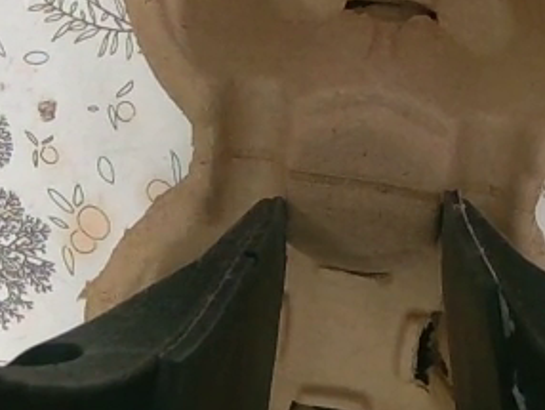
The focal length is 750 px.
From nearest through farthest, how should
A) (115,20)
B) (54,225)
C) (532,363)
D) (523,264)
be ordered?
(532,363) < (523,264) < (115,20) < (54,225)

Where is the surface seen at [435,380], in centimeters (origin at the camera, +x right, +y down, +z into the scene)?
(4.1, 4.3, 18.8)

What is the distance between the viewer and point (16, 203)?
244mm

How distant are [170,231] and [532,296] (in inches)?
3.12

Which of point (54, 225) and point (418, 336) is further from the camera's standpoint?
point (54, 225)

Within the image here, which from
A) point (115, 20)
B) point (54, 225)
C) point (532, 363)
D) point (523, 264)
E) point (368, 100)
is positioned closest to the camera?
point (532, 363)

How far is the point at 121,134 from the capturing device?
0.753ft

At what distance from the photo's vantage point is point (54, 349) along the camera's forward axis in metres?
0.08

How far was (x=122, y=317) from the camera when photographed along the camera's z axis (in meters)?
0.09

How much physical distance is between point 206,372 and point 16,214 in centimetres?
17.9

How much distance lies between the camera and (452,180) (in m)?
0.14

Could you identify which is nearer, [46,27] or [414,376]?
[414,376]

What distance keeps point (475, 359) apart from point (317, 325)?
86mm

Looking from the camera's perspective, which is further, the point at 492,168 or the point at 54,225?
the point at 54,225

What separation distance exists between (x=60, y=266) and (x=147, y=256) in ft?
0.34

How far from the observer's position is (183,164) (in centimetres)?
22.9

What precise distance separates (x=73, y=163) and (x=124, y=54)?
0.125 feet

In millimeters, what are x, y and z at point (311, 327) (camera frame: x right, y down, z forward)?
(10, 29, 185)

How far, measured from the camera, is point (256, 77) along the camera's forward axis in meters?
0.14

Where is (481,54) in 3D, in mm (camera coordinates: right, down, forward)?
(46, -33, 159)

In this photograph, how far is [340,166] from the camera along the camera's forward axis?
14.5cm

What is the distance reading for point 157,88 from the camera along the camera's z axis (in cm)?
22.2
